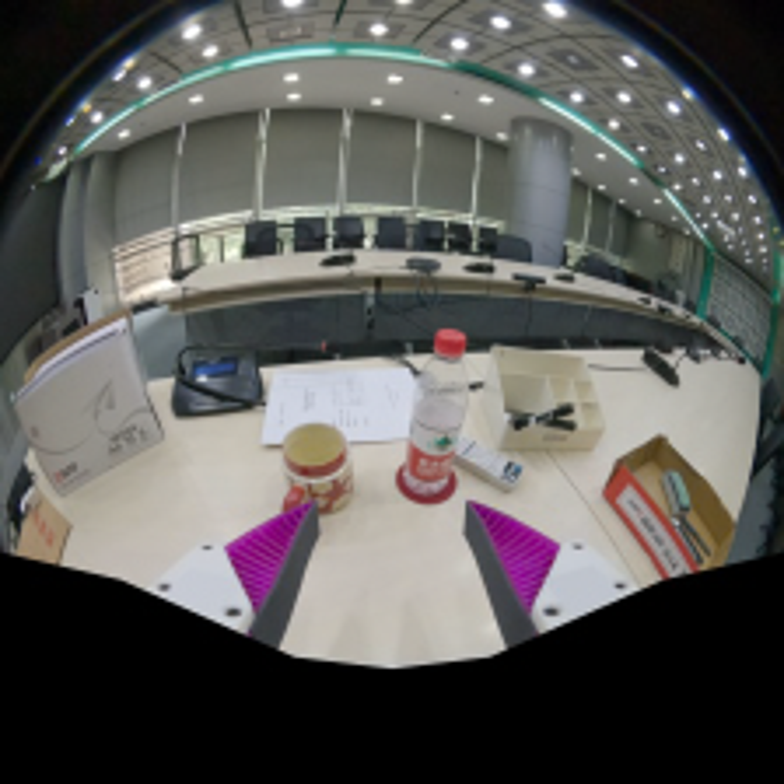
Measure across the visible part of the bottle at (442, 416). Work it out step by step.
Actual size: about 5.1 cm
Opposite edges: (414, 412), (458, 419)
Apparent size = sqrt((458 - 414)^2 + (419 - 412)^2) = 45 px
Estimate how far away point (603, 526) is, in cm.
34.9
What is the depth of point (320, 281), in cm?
152.4
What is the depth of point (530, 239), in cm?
348.5
